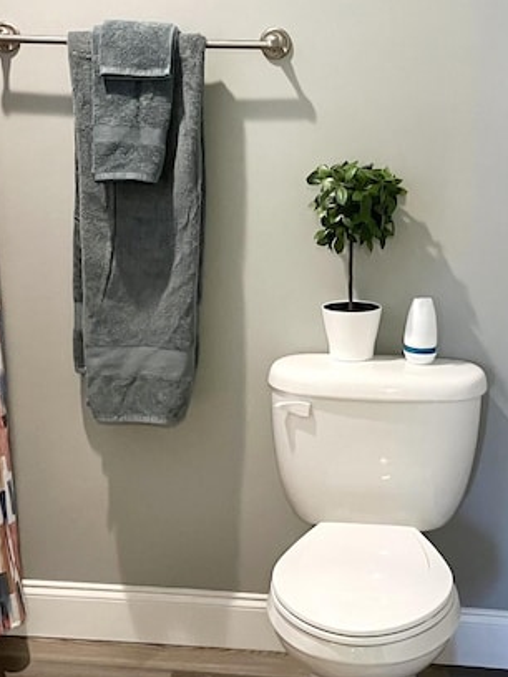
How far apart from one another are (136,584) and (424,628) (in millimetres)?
1022

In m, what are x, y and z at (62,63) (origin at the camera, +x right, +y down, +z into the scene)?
(-0.45, -0.64, 2.95)

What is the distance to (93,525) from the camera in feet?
10.5

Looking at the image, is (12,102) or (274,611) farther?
(12,102)

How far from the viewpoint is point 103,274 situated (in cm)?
292

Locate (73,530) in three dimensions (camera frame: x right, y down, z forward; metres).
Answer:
(-0.44, 0.47, 3.21)

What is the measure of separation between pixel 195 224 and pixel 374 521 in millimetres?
772

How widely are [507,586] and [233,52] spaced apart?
1.42m

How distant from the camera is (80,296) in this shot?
300 cm

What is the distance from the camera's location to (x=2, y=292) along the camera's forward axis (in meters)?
3.11

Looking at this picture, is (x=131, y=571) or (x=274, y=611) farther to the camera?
(x=131, y=571)

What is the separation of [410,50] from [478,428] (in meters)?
0.87

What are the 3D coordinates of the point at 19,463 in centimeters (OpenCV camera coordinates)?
(-58, 31, 320)

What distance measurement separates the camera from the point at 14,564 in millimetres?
3143

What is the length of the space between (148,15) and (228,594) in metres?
1.41

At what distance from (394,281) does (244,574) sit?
0.82m

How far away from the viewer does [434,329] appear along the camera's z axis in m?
2.86

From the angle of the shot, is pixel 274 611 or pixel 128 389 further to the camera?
pixel 128 389

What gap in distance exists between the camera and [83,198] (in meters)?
2.90

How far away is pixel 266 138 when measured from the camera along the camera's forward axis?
2915 millimetres

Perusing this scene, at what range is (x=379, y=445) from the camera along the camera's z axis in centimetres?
281
